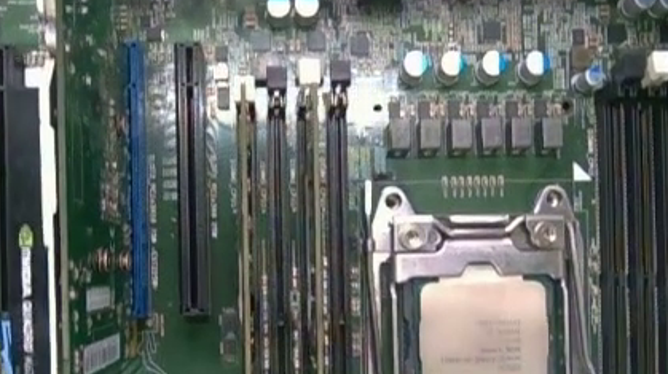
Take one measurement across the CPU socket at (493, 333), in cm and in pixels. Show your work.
Physical size ≈ 7.5 cm
Opposite edges: (368, 337), (588, 331)
Size in the image = √((588 − 368)² + (337 − 331)²) = 220 px
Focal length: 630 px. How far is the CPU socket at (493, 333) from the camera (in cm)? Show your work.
Distance = focal length × physical size / size in the image = 630 × 7.5 / 220 = 21.5 cm
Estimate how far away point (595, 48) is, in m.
0.22
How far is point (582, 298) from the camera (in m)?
0.21
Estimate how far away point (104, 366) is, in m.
0.17
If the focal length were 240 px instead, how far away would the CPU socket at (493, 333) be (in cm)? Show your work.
Distance = focal length × physical size / size in the image = 240 × 7.5 / 220 = 8.2 cm
